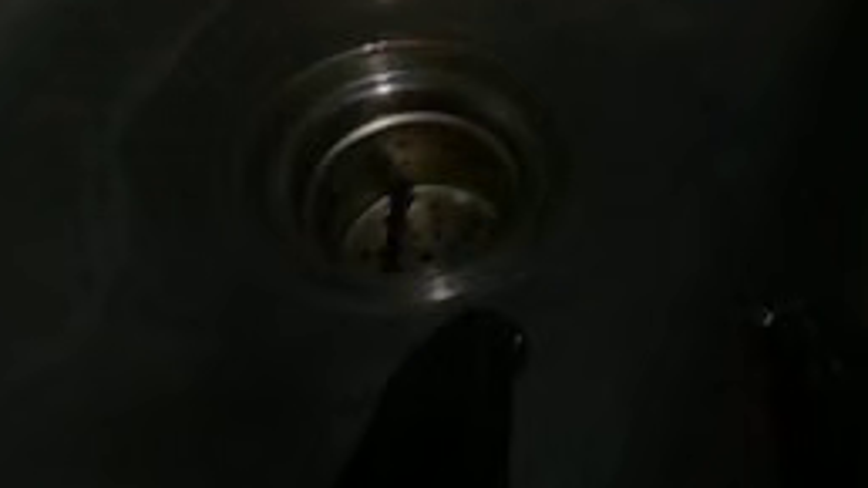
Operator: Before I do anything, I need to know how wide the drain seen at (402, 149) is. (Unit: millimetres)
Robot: roughly 87 mm
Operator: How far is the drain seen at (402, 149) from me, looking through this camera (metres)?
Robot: It's roughly 0.430 m from the lens.
